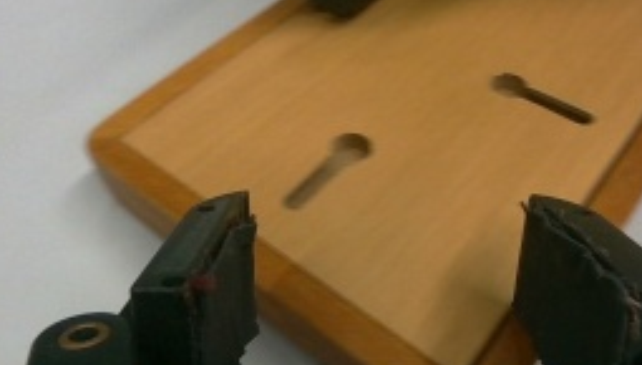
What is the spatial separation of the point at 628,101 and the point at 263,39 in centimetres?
10.4

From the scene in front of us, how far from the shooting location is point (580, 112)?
14.7 cm

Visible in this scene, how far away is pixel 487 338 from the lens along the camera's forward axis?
0.108 metres

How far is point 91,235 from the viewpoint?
0.149m

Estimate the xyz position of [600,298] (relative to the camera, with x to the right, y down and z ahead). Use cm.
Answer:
(3.8, 1.6, 7.1)

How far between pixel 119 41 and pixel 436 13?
0.109 m

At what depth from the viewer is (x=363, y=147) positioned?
142 mm

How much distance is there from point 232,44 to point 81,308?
0.276 feet

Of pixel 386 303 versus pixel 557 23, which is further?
pixel 557 23

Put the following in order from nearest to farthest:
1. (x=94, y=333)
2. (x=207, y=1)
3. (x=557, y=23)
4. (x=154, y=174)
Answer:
(x=94, y=333) < (x=154, y=174) < (x=557, y=23) < (x=207, y=1)

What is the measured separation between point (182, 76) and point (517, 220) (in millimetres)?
97

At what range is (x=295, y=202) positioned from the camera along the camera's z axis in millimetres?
129

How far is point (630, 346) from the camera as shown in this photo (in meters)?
0.066

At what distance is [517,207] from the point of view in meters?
0.128

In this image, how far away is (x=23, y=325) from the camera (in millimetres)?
133

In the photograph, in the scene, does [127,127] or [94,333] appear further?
[127,127]

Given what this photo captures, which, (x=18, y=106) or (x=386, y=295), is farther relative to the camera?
(x=18, y=106)

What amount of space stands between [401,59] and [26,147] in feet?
0.376

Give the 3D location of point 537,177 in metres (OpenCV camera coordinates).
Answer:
(0.053, -0.001, 0.133)

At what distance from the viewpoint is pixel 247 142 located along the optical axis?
0.140 metres

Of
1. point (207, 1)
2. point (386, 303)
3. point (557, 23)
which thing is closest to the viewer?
point (386, 303)

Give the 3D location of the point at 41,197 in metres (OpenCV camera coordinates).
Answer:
(-0.079, 0.004, 0.156)
